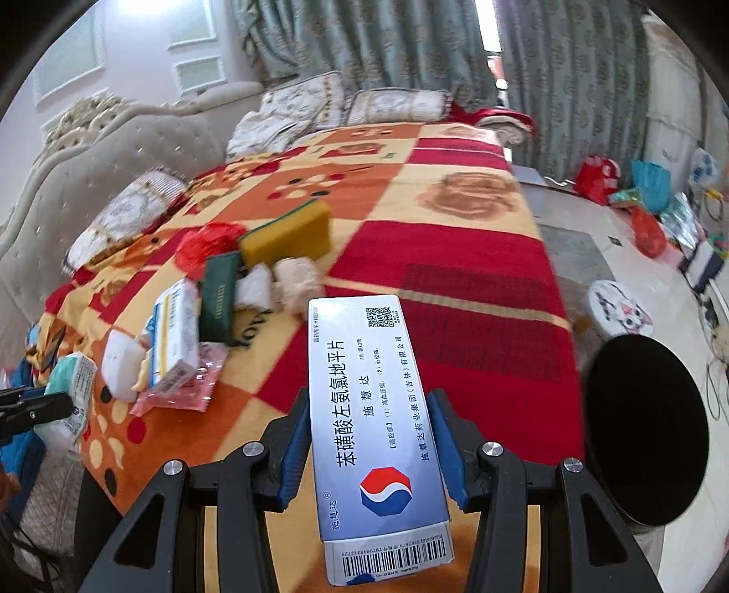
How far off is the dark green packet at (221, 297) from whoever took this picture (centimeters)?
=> Estimated at 23.2 cm.
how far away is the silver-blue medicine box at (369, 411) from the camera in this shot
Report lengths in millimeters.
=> Approximately 103 mm.
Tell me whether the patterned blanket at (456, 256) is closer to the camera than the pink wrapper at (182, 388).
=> No.
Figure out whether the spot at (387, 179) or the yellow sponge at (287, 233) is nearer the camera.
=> The yellow sponge at (287, 233), it seems.
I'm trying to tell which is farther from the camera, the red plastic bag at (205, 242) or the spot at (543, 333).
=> Looks like the red plastic bag at (205, 242).
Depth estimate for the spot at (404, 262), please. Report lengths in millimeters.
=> 284 mm or so.
